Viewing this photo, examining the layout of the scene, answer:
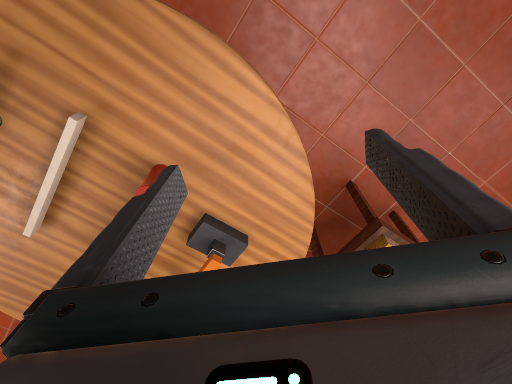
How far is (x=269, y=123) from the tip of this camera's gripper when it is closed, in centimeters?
53.0

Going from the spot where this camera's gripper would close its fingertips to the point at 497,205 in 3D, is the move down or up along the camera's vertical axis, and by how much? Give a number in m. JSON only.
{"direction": "down", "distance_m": 0.024}

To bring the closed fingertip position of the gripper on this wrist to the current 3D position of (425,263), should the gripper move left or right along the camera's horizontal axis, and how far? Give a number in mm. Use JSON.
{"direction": "right", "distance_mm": 29}

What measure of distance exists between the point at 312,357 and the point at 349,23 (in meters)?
1.51

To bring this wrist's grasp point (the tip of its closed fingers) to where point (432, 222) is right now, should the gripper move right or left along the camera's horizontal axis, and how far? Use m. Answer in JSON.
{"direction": "right", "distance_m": 0.060}

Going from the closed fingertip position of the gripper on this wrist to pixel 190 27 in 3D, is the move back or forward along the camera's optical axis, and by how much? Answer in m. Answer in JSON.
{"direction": "forward", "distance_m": 0.405}

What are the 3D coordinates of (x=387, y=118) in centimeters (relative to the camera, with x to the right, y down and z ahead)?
(67.2, -37.5, 150.2)

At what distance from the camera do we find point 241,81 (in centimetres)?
66.6

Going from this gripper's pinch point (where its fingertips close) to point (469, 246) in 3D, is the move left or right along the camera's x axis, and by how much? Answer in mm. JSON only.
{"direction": "right", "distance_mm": 41}

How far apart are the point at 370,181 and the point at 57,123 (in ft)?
4.92

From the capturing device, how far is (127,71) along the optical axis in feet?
2.14

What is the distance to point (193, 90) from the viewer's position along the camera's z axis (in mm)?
674

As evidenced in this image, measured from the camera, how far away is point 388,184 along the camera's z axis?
16.2 cm

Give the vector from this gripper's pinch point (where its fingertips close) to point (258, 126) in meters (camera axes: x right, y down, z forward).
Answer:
(-0.004, -0.140, 0.512)

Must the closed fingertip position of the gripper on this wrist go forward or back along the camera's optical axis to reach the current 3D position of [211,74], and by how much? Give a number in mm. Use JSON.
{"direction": "forward", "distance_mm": 451}

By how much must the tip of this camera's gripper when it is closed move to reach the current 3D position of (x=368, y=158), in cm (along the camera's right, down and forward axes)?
(6.3, -0.2, -1.4)

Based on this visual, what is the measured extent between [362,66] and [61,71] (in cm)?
122.3

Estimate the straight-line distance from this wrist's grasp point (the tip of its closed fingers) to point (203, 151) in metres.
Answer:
0.57

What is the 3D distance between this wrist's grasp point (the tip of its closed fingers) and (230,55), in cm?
51.8

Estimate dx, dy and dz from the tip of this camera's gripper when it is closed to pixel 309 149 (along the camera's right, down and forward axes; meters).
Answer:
(0.277, -0.208, 1.371)
